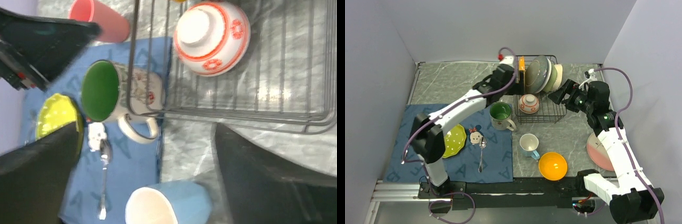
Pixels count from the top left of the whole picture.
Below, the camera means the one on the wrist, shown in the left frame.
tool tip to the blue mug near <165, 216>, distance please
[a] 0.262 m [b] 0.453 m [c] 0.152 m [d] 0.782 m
a

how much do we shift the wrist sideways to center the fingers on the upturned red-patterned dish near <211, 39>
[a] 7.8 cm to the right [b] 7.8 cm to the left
a

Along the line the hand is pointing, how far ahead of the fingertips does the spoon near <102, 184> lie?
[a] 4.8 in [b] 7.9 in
a

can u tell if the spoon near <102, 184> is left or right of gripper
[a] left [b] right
a

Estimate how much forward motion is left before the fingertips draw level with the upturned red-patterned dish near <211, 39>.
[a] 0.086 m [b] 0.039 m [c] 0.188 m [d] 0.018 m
c

